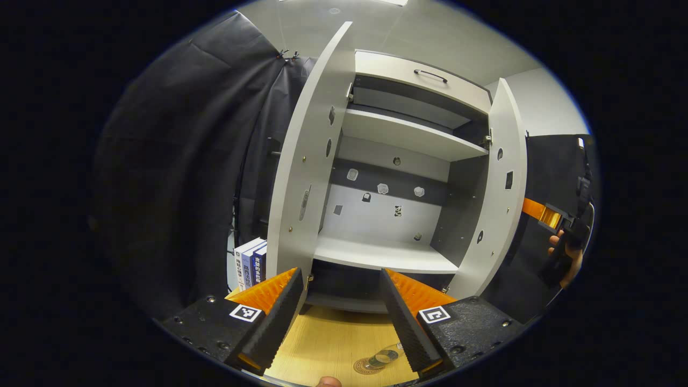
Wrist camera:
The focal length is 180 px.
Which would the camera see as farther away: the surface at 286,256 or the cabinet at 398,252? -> The cabinet at 398,252.
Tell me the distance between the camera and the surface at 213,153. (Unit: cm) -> 45 cm.
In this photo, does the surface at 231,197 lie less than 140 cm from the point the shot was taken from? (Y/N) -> Y.
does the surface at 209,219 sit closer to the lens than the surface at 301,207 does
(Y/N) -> N.
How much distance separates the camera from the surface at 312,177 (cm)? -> 24 cm.
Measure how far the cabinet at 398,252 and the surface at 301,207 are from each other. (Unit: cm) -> 42 cm.
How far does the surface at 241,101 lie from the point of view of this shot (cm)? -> 46 cm.
